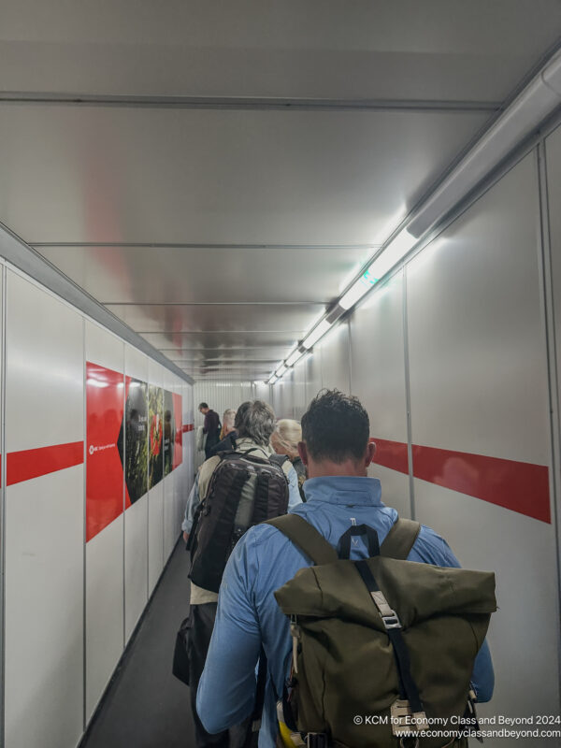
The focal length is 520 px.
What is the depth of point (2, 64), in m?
1.092
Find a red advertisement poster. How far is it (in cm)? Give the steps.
Position in the image: (103, 447)
Edges: (99, 531), (103, 366)
Size in the image = sqrt((103 - 99)^2 + (531 - 366)^2) = 165 px
True size: about 81.4 cm
Depth = focal length * true size / size in the image = 520 * 81.4 / 165 = 256.5 cm
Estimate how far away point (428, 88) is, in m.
1.181
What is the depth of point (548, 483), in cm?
125.9
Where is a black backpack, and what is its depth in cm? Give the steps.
Position in the image: (234, 510)
Edges: (193, 580), (271, 454)
Size in the image = sqrt((271 - 193)^2 + (580 - 454)^2) = 148 px
True size: about 53.4 cm
Depth = focal length * true size / size in the image = 520 * 53.4 / 148 = 187.6 cm
